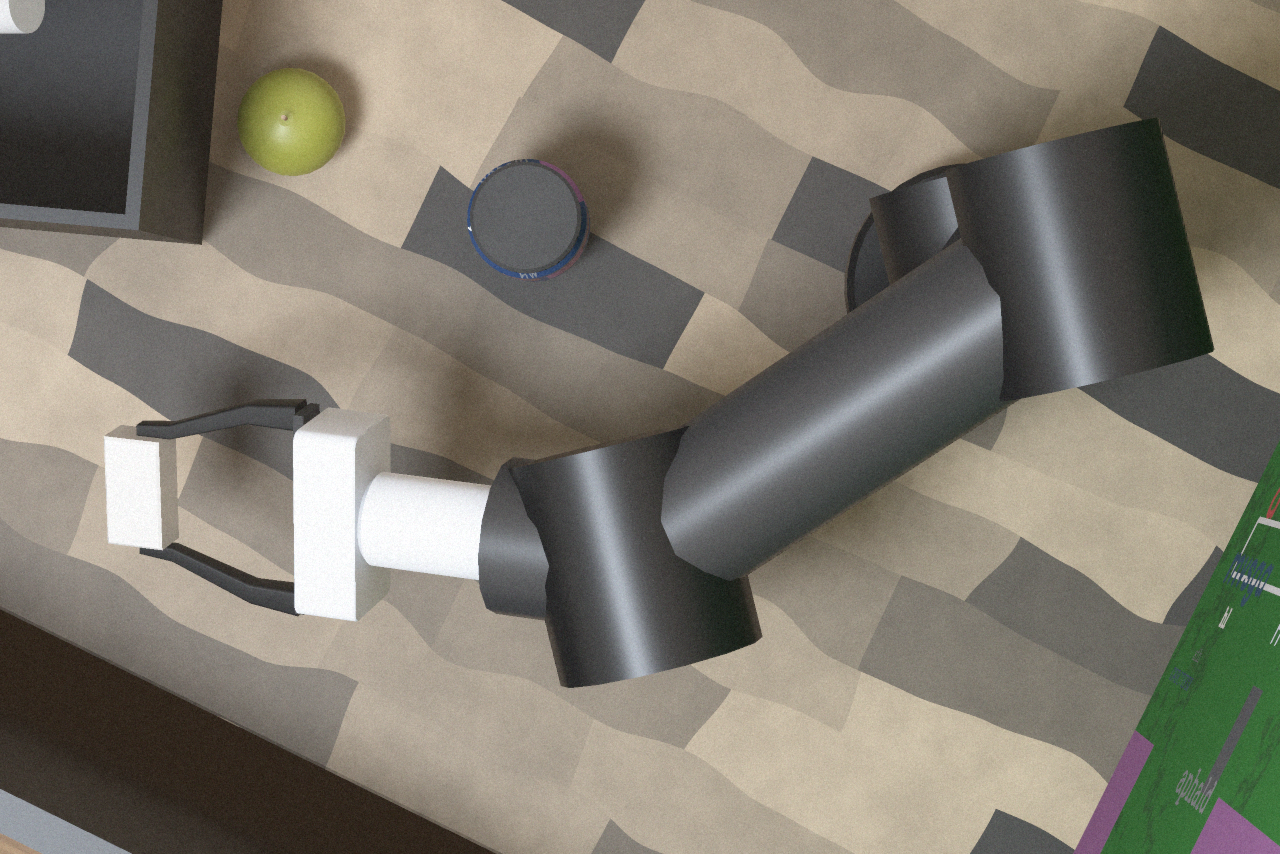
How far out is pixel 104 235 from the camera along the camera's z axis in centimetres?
180.8

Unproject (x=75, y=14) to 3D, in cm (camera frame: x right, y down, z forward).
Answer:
(-32.2, -23.6, 182.4)

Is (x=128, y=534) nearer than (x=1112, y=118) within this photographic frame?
Yes

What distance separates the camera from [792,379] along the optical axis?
5.083 ft

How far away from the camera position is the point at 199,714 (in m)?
2.073

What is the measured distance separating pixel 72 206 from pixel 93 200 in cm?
1.3

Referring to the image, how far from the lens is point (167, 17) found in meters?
1.640

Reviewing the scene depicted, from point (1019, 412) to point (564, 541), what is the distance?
0.364 meters

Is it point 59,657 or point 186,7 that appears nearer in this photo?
point 186,7

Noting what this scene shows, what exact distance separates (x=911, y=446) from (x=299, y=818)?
1.765 feet

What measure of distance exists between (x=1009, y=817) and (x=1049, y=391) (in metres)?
0.422

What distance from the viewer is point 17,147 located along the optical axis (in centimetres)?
182.6

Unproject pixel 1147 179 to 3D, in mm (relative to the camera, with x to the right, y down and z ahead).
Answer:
(236, -115, 1486)

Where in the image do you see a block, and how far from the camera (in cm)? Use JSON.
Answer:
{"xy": [140, 489], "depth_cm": 168.0}

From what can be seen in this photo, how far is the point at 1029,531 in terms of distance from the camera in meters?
1.830

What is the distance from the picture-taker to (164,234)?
66.63 inches

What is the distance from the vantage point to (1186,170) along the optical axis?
1.824 meters

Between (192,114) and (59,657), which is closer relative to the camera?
(192,114)
